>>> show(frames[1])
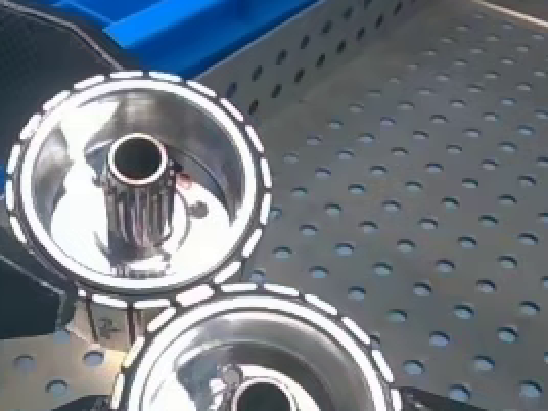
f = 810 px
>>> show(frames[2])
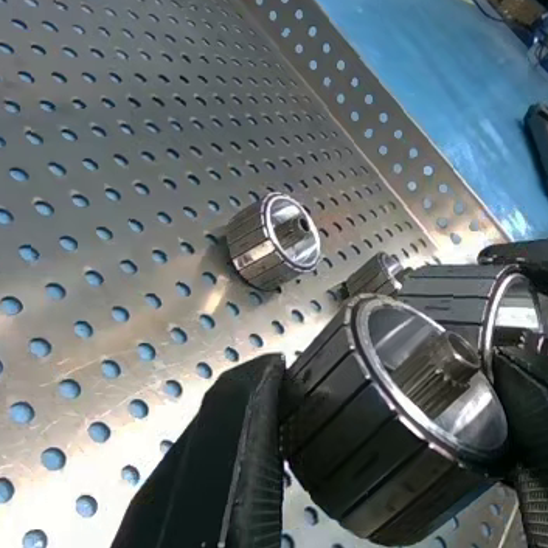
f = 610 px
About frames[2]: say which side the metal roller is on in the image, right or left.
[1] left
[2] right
2
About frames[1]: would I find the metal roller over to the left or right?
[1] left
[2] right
1
